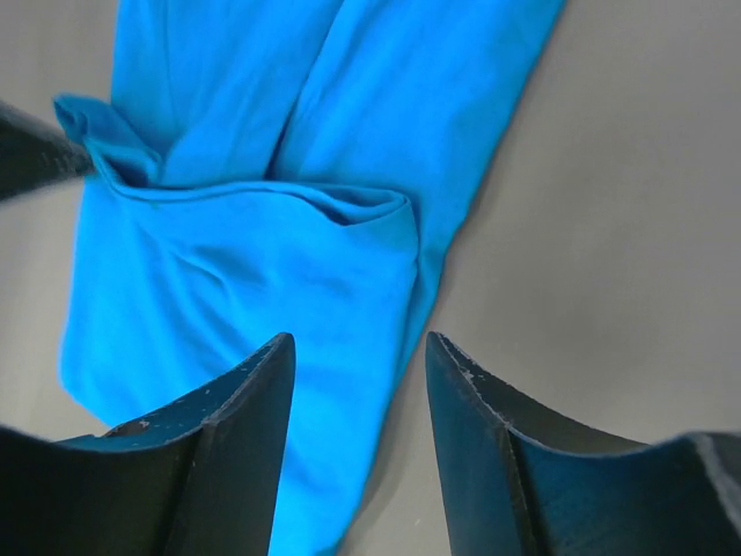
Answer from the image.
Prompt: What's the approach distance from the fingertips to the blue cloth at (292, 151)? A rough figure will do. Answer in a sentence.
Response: The blue cloth at (292, 151) lies ahead of the gripper tips, along the gripper axis, by 4 inches.

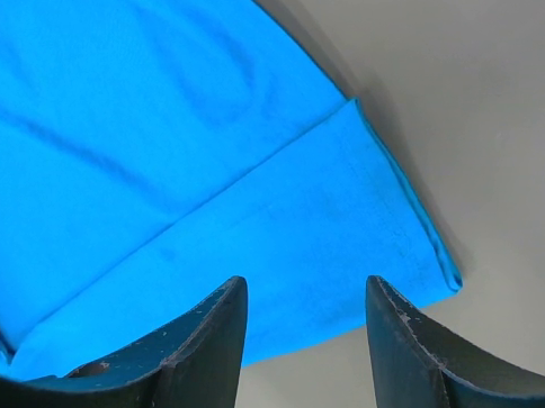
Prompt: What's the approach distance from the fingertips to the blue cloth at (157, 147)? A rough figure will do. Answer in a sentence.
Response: The blue cloth at (157, 147) lies ahead of the gripper tips, along the gripper axis, by 5 inches.

